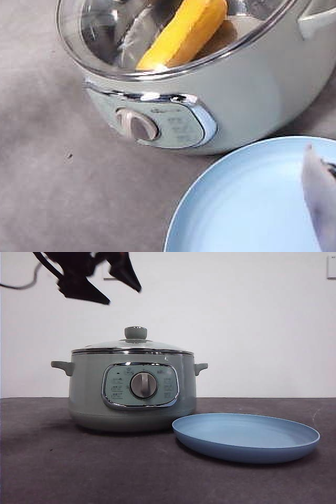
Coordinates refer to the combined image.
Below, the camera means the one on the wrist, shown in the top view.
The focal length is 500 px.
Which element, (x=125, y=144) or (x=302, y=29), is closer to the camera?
(x=302, y=29)

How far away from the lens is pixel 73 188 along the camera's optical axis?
518mm

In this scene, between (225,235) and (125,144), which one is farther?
(125,144)

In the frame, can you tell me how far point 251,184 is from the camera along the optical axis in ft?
1.441

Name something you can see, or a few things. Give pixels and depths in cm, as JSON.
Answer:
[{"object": "light-blue plate", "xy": [259, 243], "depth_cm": 41.2}, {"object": "corn", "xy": [184, 28], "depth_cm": 46.5}]

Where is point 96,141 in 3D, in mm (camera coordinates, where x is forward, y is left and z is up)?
(541, 77, -18)

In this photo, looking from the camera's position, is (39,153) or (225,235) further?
(39,153)

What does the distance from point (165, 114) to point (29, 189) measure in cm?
21.9

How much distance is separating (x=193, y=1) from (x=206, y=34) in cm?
3.4

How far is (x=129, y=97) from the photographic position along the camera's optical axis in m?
0.398

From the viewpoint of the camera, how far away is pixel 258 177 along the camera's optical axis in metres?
0.439

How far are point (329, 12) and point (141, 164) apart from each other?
0.235 m

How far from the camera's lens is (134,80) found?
0.385 metres

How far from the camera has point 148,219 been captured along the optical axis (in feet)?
1.527

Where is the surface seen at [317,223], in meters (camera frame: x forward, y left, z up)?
(0.113, -0.032, -0.021)

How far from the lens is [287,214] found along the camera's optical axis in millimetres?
417

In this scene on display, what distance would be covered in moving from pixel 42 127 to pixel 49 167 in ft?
0.195

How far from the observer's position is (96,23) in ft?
1.581
